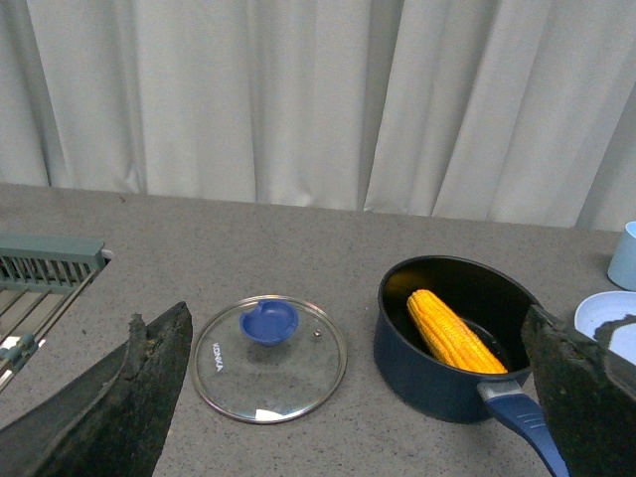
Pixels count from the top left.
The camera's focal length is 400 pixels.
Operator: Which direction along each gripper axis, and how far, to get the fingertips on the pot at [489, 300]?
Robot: right by 7.5 inches; down by 8.6 inches; forward by 11.3 inches
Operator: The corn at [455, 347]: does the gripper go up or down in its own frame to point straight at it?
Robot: down
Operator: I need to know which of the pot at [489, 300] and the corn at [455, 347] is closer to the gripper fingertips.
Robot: the corn
